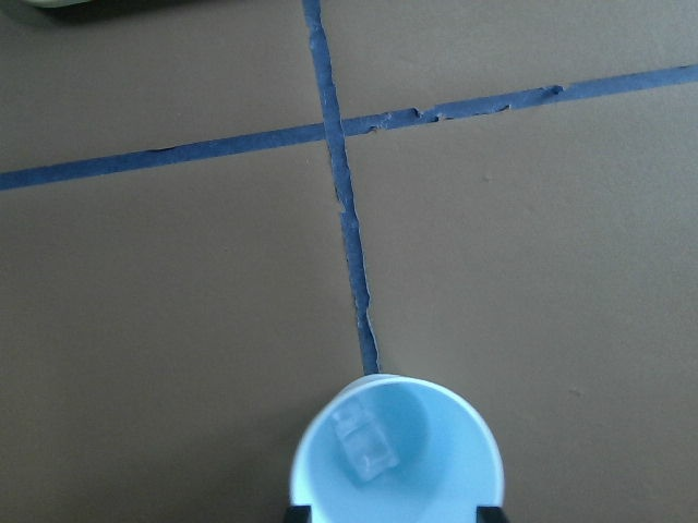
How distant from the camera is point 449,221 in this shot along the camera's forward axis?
0.911 ft

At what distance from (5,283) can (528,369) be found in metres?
0.287

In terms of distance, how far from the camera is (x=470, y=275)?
0.275 m

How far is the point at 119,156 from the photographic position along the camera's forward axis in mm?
279

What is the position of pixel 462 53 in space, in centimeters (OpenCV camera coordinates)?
(6.4, -11.7, 28.5)

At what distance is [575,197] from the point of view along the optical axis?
0.279 metres

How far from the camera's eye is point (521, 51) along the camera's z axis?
0.936 feet

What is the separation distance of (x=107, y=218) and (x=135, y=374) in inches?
3.40

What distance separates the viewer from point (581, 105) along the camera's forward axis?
283 millimetres

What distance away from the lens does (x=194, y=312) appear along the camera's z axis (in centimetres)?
27.3

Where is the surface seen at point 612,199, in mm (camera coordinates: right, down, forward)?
(145, -33, 279)

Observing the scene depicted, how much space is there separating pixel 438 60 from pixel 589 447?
0.745 feet

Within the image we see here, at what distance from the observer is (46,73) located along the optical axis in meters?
0.282

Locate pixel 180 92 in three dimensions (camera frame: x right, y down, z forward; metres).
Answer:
(-0.095, -0.094, 0.282)

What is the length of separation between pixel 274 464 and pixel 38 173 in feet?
0.671

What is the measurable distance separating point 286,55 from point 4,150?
16.5 cm

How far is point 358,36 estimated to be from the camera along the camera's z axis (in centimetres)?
28.5

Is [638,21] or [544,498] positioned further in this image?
[638,21]
